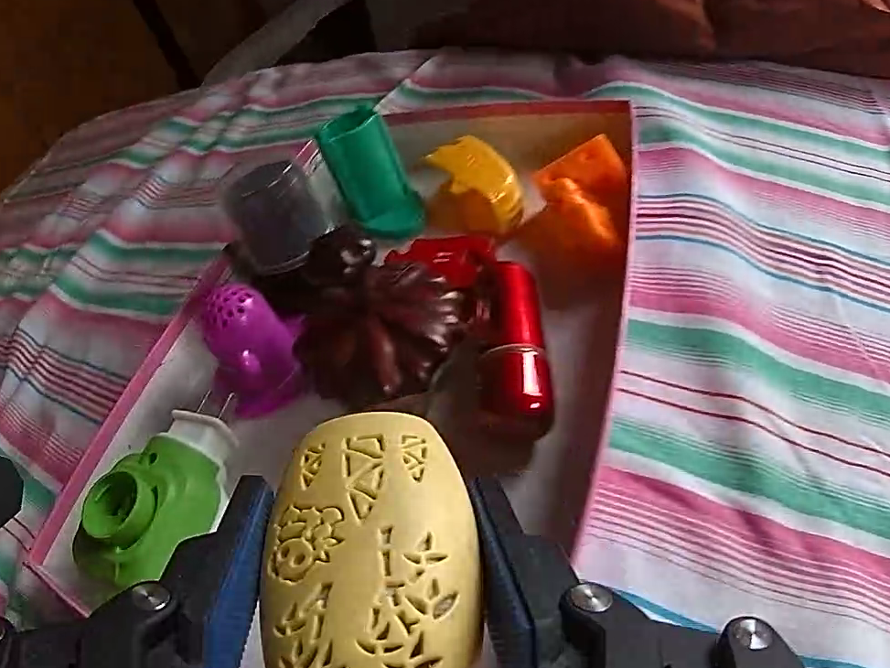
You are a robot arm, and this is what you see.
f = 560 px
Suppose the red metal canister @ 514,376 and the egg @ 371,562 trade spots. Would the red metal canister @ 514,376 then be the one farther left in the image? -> yes
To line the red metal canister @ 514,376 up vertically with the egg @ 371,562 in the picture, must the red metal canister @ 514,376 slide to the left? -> yes
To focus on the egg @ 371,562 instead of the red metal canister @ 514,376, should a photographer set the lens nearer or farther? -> nearer
